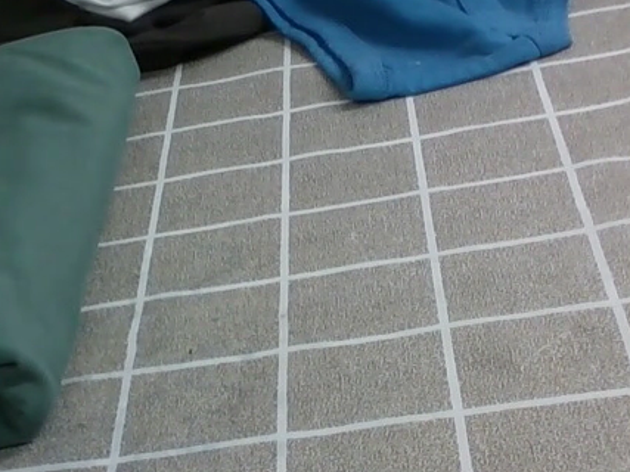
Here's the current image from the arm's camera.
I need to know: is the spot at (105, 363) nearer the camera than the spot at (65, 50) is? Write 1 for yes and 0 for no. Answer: 1
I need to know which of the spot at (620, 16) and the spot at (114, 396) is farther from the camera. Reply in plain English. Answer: The spot at (620, 16) is farther.
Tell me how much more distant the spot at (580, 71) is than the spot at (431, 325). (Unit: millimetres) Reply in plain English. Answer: Estimated 124 mm.
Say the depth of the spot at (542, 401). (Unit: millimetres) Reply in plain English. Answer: It's about 363 mm away.
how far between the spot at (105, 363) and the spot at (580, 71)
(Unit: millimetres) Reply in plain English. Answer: That's roughly 226 mm.
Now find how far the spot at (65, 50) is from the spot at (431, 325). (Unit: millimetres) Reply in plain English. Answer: Best guess: 203 mm.
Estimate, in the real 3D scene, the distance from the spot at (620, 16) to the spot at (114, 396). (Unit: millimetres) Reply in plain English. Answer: Best guess: 279 mm.
